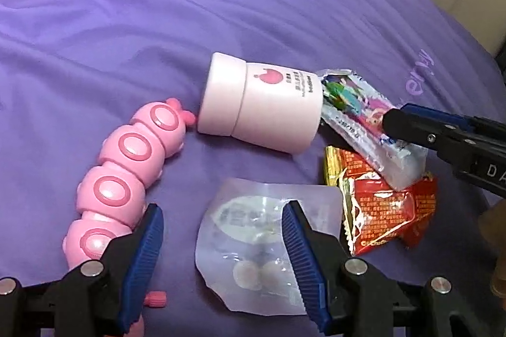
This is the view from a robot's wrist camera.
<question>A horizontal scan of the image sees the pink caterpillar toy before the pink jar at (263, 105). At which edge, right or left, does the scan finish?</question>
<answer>right</answer>
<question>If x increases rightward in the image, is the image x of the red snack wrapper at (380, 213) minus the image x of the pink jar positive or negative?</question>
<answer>positive</answer>
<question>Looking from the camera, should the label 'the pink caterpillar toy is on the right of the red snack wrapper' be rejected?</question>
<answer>yes</answer>
